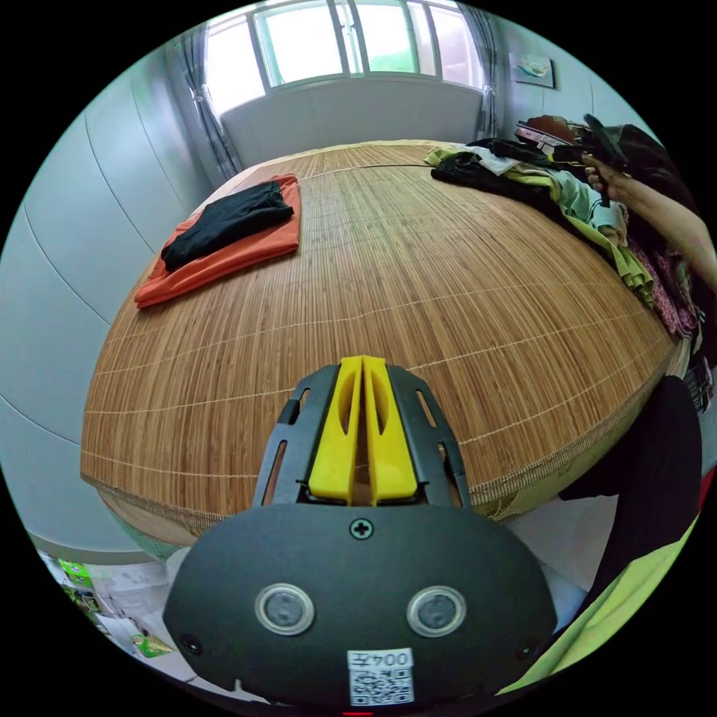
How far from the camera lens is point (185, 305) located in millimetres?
244

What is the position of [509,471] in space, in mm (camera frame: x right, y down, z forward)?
(105, 75, 115)

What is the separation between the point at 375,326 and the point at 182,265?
0.366 meters

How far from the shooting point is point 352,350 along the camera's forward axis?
0.178m

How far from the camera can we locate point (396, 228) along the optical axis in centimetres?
26.9

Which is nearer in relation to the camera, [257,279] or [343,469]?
[343,469]

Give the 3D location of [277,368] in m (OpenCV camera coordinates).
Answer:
(-0.073, 0.003, 0.175)

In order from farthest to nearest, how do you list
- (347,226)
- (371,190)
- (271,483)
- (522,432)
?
(371,190) → (347,226) → (522,432) → (271,483)

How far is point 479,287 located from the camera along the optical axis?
197 millimetres

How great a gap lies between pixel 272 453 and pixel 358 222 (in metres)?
0.337

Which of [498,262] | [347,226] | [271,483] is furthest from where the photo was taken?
[347,226]

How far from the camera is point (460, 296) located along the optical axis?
193 mm

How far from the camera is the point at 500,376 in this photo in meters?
0.149

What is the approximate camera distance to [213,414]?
15.8cm

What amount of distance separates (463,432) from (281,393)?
142 mm

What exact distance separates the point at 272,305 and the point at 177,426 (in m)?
0.163

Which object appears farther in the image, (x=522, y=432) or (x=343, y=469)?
(x=522, y=432)

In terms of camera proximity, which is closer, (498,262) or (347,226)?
(498,262)

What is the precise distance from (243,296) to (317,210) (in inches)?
9.27

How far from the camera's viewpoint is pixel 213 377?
0.582 ft

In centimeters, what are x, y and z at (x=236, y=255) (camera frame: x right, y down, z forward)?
(-18.9, -16.6, 26.1)

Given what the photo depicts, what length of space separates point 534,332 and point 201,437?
1.071 ft

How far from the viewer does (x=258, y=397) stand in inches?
6.44
